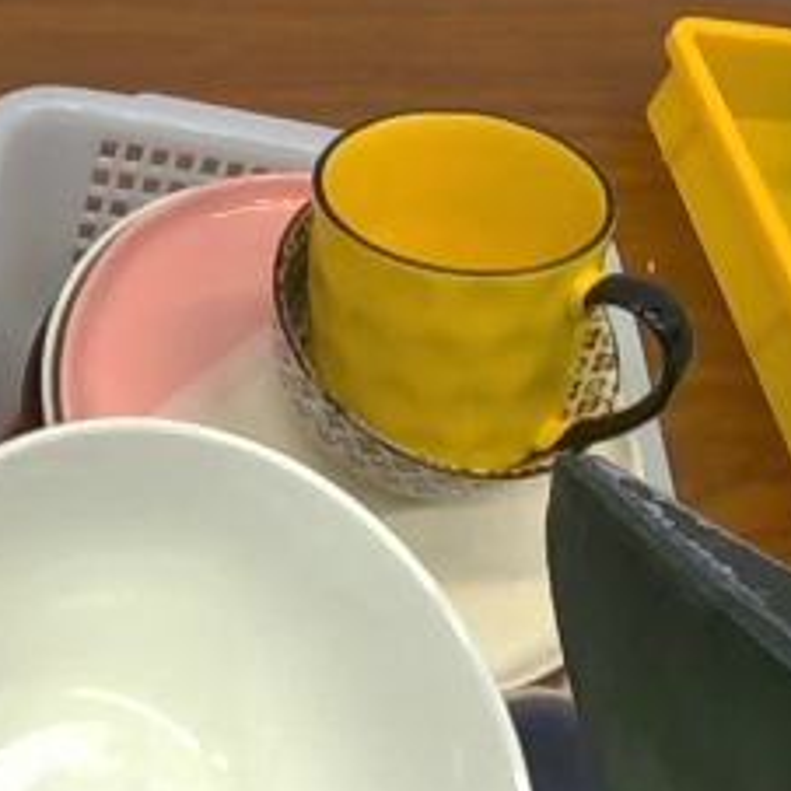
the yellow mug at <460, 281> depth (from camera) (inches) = 14.6
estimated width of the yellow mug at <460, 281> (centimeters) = 10.0
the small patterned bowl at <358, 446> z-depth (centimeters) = 39.9
